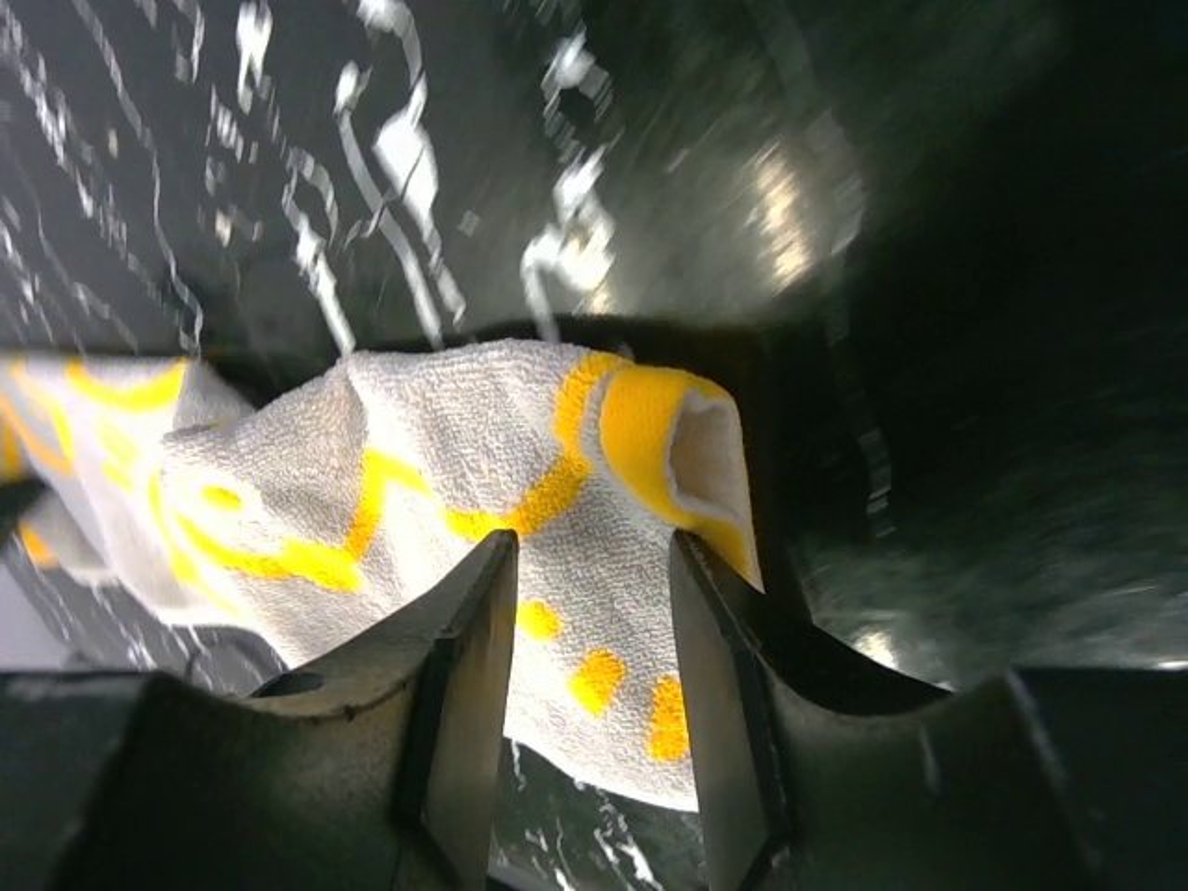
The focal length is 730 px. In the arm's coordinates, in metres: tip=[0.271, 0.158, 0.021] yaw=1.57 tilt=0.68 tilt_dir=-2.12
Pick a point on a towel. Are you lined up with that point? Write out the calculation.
Towel: pixel (290, 520)
Going straight down, the gripper lands at: (596, 544)
Gap right in the image ~ -0.099 m
Gap up in the image ~ -0.027 m, ignoring height (the point only appears above the landing spot because of the viewpoint)
Image right, in the arm's axes = (cos(yaw), sin(yaw)) = (cos(1.57), sin(1.57)) = (0.001, 1.000)
Image up, in the arm's axes = (-sin(yaw), cos(yaw)) = (-1.000, 0.001)
Move = gap right * image right + gap up * image up = -0.099 * (0.001, 1.000) + (-0.027) * (-1.000, 0.001) = (0.027, -0.099) m
Target = tip + move = (0.271, 0.158) + (0.027, -0.099) = (0.298, 0.059) m
Length of the move = sqrt(0.027**2 + (-0.099)**2) = 0.103 m
Lined up (within 0.02 m)? 0.103 >= 0.02, so no
